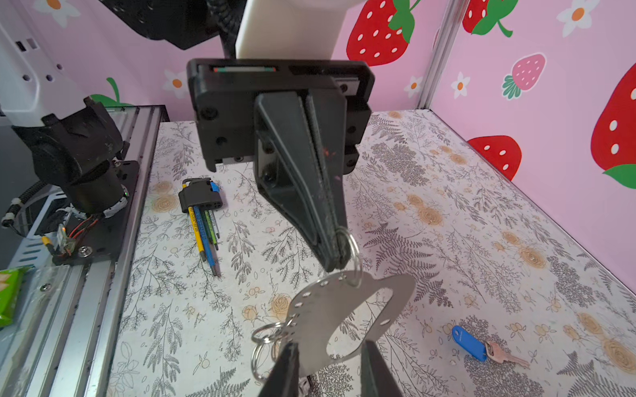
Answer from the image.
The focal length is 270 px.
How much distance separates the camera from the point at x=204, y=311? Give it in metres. about 0.333 metres
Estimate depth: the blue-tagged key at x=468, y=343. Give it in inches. about 12.5 inches
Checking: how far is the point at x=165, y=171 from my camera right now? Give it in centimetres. about 50.5 centimetres
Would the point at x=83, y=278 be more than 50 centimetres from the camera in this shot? nope
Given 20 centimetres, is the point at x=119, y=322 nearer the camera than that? nope
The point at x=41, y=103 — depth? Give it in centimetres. about 29.8 centimetres
